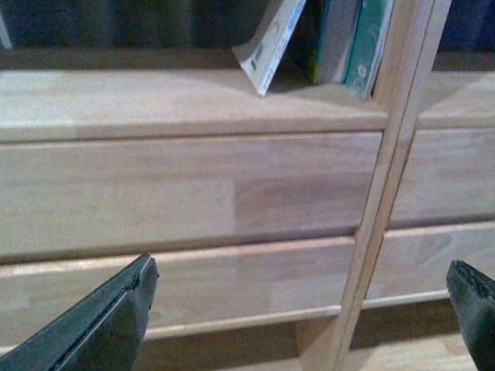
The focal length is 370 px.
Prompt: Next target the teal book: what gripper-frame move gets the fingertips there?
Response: right: 9.9 cm; up: 3.4 cm; forward: 33.5 cm

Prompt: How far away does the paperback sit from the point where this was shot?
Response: roughly 39.3 cm

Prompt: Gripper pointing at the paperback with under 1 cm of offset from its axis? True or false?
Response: false

